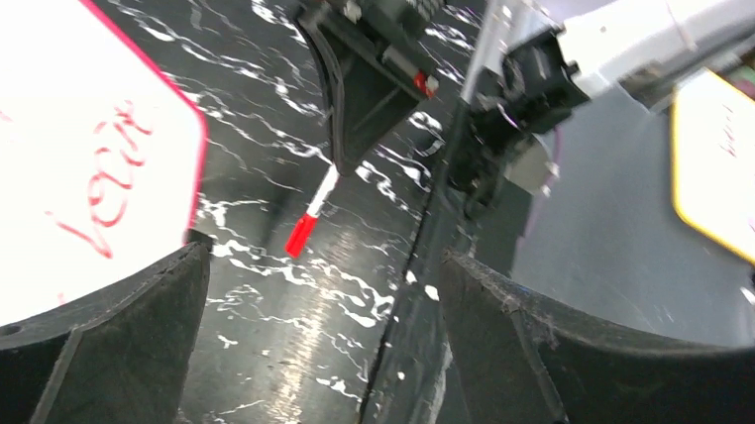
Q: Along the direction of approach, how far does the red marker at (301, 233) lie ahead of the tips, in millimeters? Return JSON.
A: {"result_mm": 124}
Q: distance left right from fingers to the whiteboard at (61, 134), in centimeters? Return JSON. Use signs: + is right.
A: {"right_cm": -15.9}
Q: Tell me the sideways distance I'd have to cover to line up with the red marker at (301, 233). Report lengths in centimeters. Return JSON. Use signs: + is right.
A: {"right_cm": -1.9}
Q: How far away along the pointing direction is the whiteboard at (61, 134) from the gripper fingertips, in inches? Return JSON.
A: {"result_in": 4.5}
